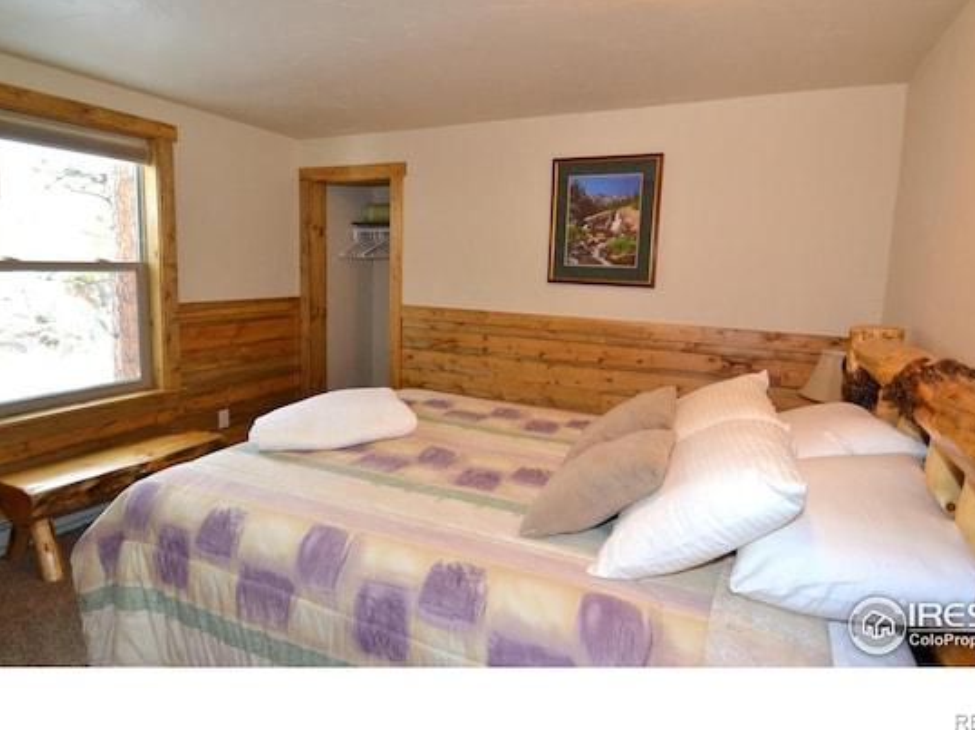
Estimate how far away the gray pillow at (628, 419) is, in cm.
170.4
